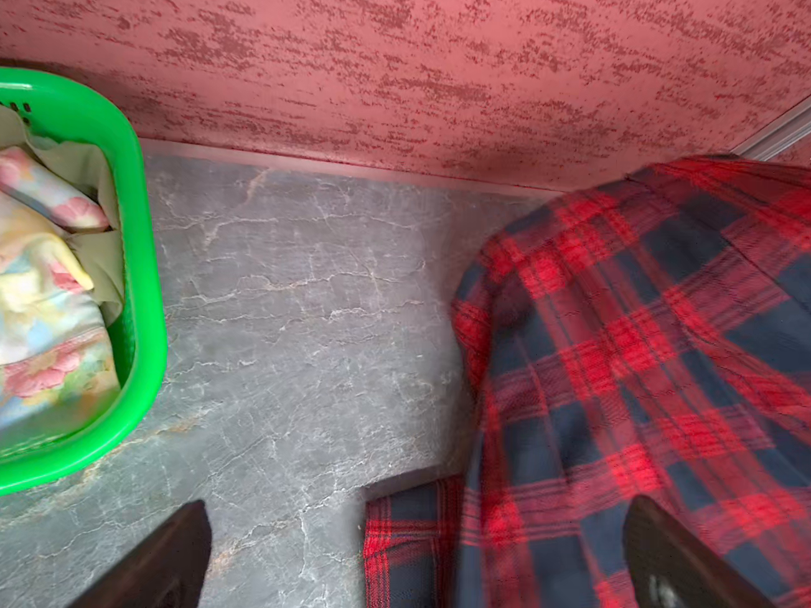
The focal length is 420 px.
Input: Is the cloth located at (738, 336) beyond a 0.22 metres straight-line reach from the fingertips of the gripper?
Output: yep
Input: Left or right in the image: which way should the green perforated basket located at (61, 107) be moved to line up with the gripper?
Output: right
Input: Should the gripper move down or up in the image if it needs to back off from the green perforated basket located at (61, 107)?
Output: down
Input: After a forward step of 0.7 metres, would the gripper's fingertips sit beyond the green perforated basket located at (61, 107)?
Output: yep
